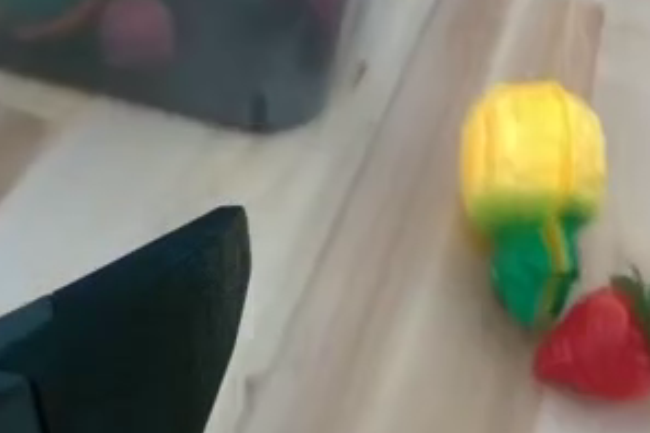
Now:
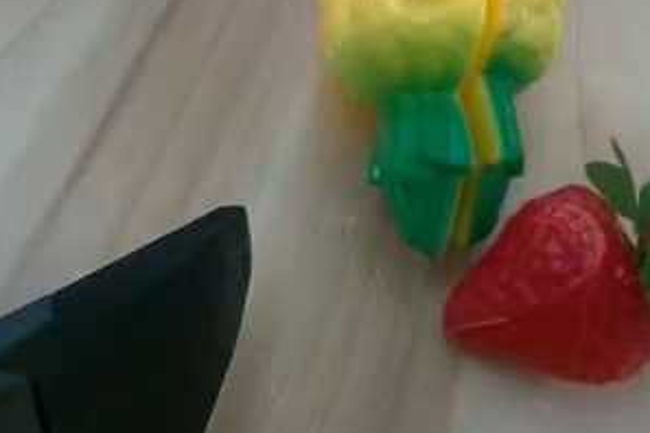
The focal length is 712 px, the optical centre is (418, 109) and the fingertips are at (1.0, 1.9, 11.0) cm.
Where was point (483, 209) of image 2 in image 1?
[557, 298]
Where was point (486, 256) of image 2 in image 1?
[558, 327]
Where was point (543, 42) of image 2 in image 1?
[593, 203]
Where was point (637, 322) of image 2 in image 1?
[647, 368]
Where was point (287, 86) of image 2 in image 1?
[434, 219]
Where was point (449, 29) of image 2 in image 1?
[539, 194]
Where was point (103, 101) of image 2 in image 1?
[328, 226]
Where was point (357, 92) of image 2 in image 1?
[485, 227]
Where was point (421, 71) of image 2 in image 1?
[523, 216]
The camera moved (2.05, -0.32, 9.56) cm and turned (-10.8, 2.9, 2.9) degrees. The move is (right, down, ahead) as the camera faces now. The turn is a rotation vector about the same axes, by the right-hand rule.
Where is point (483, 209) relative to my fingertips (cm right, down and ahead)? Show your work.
Same point in image 1: (557, 298)
Lens distortion: small
Without the rotation = (557, 298) rotated by (10.8, -2.9, -2.9) degrees = (522, 153)
Shift in y = 153 − 209 = -56 px
Pixels from centre = 153 − 109 = 44 px
Depth = (focal length × move down − pixels from centre × move ahead) ÷ shift = (712 × (-0.32) − 44 × 9.56) ÷ (-56) = (-227.84 − 420.64) ÷ (-56) = -648.48 ÷ (-56) = 11.6 cm
Right of the camera = (x − centre x) × depth ÷ focal length = (483 − 418) × 11.6 ÷ 712 = 1.1 cm
Down from the camera = (y − centre y) × depth ÷ focal length = (209 − 109) × 11.6 ÷ 712 = 1.6 cm
From the fingertips = (right, down, depth) − fingertips = (1.1, 1.6, 11.6) − (1.0, 1.9, 11.0) = (0.1, -0.3, 0.6) cm
If I closed now, would that point be between the fingertips? maybe
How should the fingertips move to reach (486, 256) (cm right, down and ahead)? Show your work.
Same point in image 1: (558, 327)
Lens distortion: small
Without the rotation = (558, 327) rotated by (10.8, -2.9, -2.9) degrees = (523, 179)
Shift in y = 179 − 256 = -77 px
Pixels from centre = 179 − 109 = 70 px
Depth = (focal length × move down − pixels from centre × move ahead) ÷ shift = (712 × (-0.32) − 70 × 9.56) ÷ (-77) = (-227.84 − 669.2) ÷ (-77) = -897.04 ÷ (-77) = 11.6 cm
Right of the camera = (x − centre x) × depth ÷ focal length = (486 − 418) × 11.6 ÷ 712 = 1.1 cm
Down from the camera = (y − centre y) × depth ÷ focal length = (256 − 109) × 11.6 ÷ 712 = 2.4 cm
From the fingertips = (right, down, depth) − fingertips = (1.1, 2.4, 11.6) − (1.0, 1.9, 11.0) = (0.1, 0.5, 0.6) cm
If I closed now, would that point be between the fingertips? yes
